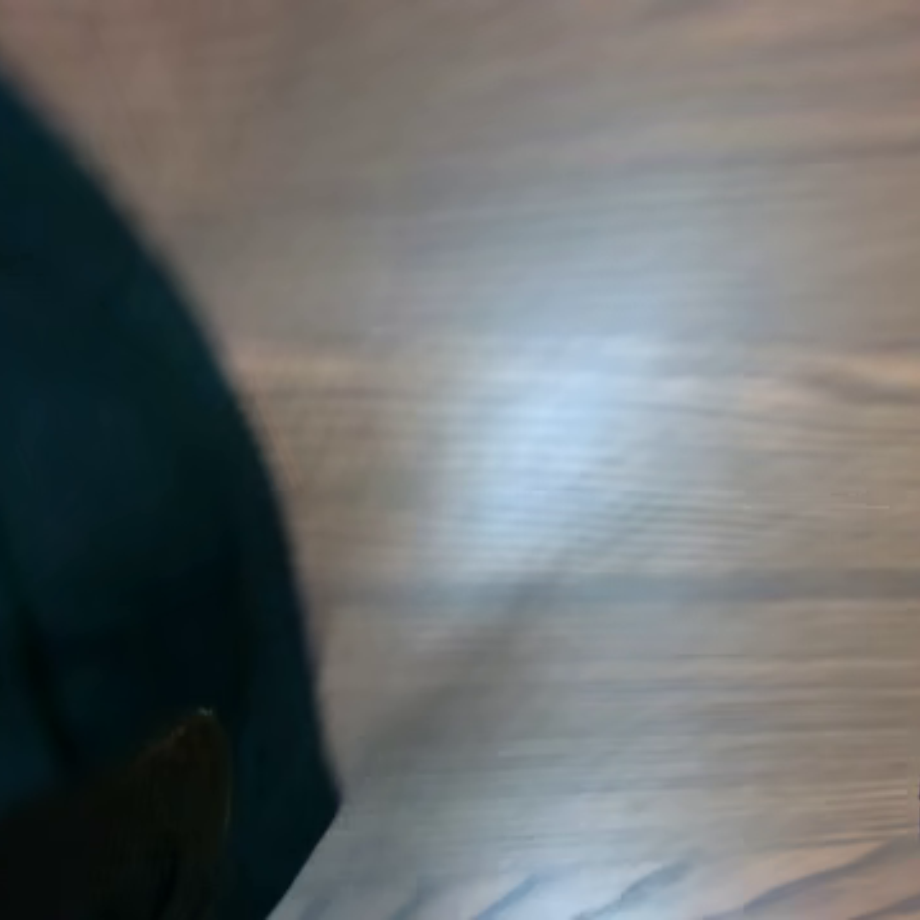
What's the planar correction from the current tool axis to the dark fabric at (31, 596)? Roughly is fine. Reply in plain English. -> Go 15 centimetres left and 6 centimetres down.
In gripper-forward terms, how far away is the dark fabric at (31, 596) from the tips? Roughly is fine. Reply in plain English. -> Something like 12 centimetres.
